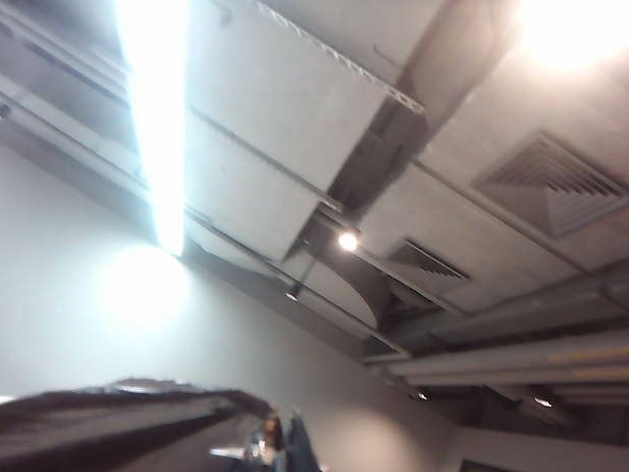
Along the viewing direction, how far away is the spot at pixel (360, 52)? -> 5.9 ft
the depth at the spot at pixel (313, 168)? -> 8.6 ft
Is the gap between the camera and the spot at pixel (510, 169) smaller than 6 ft? -> No
What distance is the spot at pixel (13, 212) from the camera at? -> 14.7 ft
What's farther from the viewpoint: the spot at pixel (24, 70) or the spot at pixel (477, 146)? -> The spot at pixel (24, 70)
How far off is the spot at pixel (536, 186) from whoever took this picture? -> 8.1 ft
